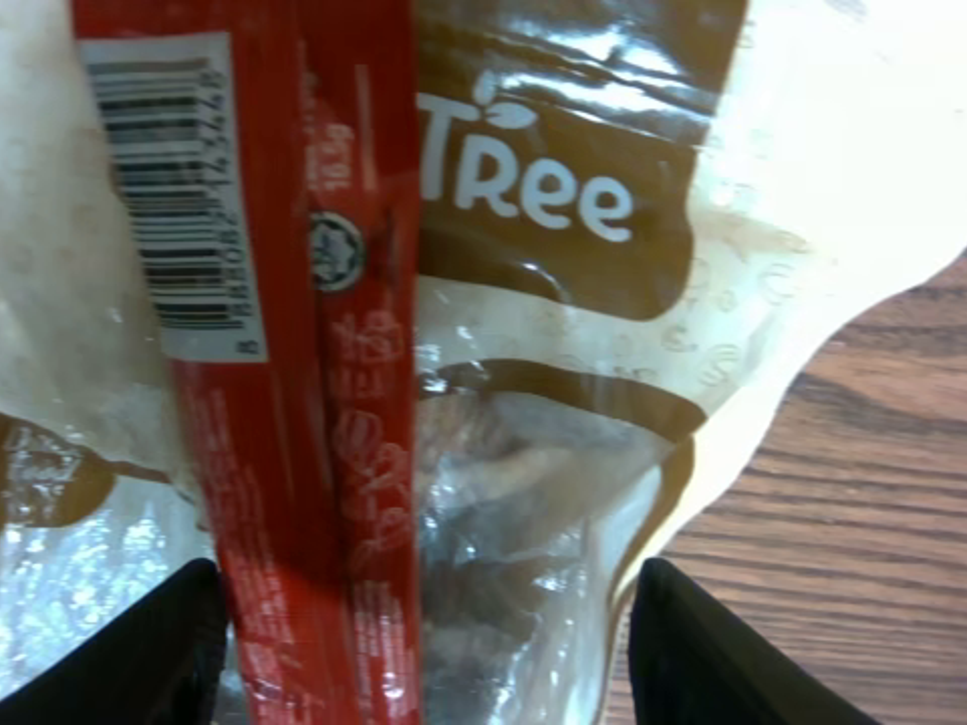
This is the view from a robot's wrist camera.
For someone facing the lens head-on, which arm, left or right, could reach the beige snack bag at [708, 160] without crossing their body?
left
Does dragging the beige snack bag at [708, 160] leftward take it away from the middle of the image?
no
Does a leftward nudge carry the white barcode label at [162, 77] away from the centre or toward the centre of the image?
away from the centre
